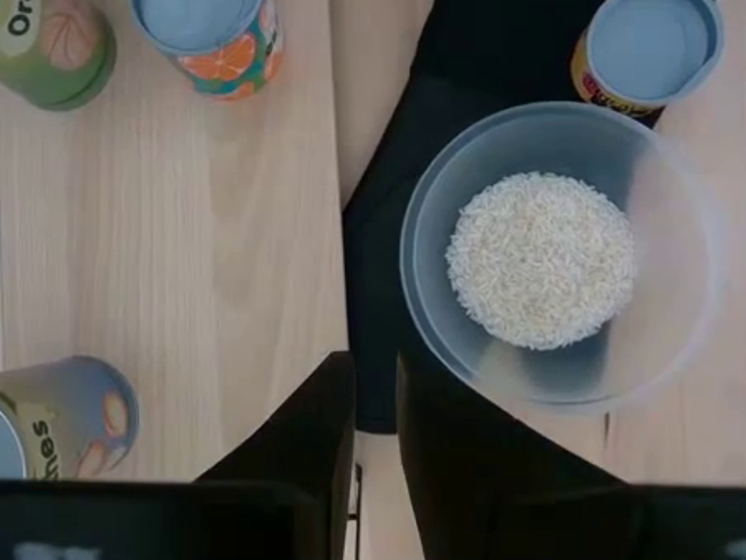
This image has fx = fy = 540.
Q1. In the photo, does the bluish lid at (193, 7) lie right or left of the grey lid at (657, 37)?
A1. left

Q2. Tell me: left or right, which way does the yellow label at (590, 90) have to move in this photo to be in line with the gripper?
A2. left

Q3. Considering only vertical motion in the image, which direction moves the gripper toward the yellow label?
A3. up

